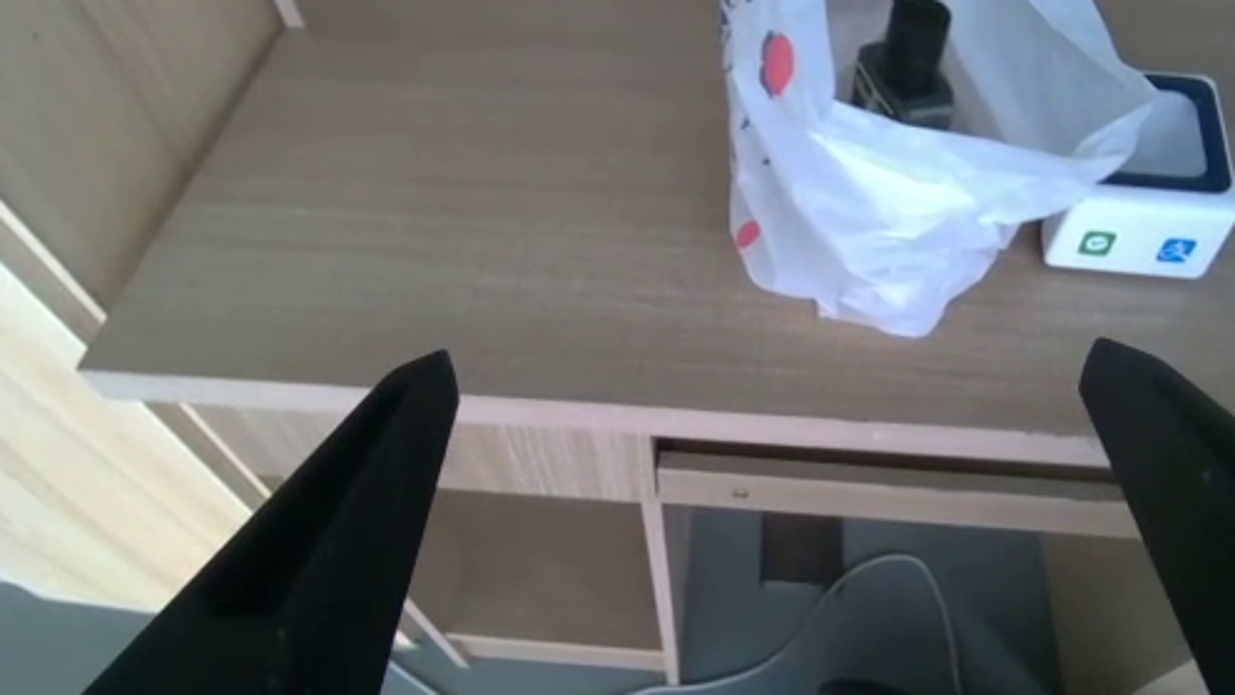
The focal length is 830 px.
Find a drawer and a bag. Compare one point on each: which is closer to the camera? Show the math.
Drawer: at (504, 459), depth ≈ 52.6 cm
Bag: at (880, 205), depth ≈ 35.4 cm
Depths: 35.4 < 52.6
Closer to the camera: bag
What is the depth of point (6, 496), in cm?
75.2
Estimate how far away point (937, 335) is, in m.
0.47
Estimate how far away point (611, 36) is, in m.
0.62
